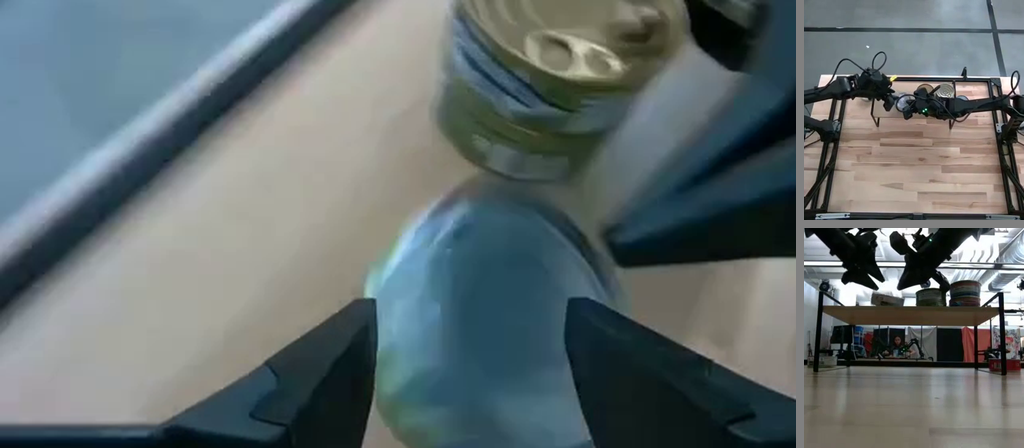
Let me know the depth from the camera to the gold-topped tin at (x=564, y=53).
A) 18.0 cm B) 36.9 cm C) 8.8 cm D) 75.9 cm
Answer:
A
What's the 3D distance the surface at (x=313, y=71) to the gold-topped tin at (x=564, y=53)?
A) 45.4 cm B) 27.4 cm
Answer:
B
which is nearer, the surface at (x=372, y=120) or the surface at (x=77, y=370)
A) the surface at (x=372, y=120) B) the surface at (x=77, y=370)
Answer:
B
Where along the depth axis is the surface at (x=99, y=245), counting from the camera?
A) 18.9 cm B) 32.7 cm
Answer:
B
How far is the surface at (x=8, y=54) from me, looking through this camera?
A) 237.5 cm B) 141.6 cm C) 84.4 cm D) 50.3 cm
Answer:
B
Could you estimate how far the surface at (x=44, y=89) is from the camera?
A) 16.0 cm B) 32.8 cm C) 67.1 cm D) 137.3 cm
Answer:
D
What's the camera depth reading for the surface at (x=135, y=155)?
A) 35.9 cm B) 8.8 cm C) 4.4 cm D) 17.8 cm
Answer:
A
